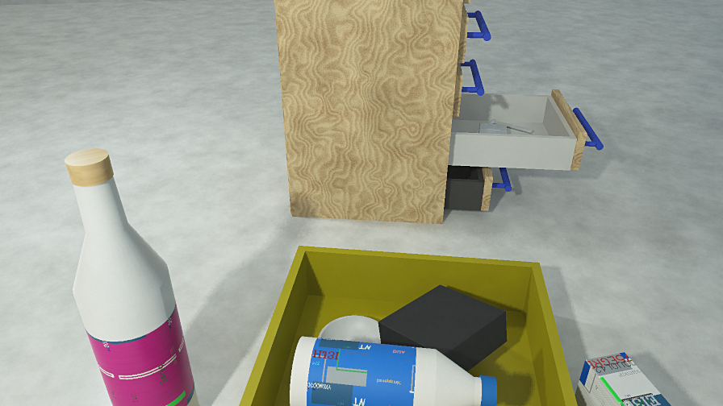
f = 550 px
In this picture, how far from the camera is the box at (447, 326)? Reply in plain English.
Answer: I'd say 57cm.
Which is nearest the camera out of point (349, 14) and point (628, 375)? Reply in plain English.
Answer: That's point (628, 375).
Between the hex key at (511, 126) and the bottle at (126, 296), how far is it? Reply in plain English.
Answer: Close to 72cm.
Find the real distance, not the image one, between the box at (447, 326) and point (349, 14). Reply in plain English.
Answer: Somewhere around 42cm.
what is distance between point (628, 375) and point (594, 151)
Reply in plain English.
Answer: I get 71cm.
